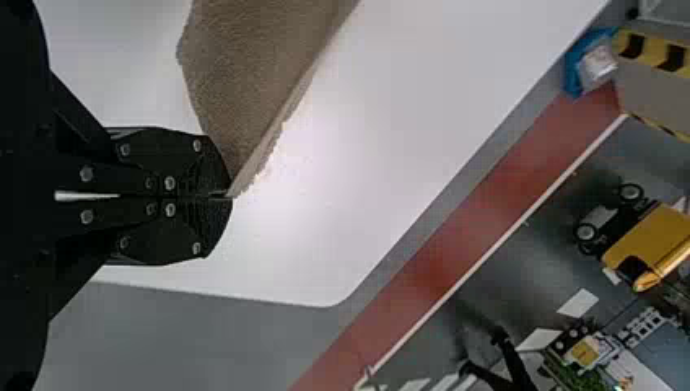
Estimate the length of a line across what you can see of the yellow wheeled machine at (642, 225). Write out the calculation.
Actual span: about 74.1 cm
Edges: (612, 268), (660, 202)
Span in pixels = sqrt((660 - 612)^2 + (268 - 202)^2) = 82 px
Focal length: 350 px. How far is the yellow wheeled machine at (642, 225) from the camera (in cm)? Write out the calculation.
Depth = focal length * actual span / span in pixels = 350 * 74.1 / 82 = 316.3 cm
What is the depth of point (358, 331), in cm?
252.1
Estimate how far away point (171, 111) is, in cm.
27.1
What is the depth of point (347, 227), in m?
0.453
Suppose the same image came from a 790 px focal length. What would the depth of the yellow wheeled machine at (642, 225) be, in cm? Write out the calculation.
Depth = focal length * actual span / span in pixels = 790 * 74.1 / 82 = 713.9 cm
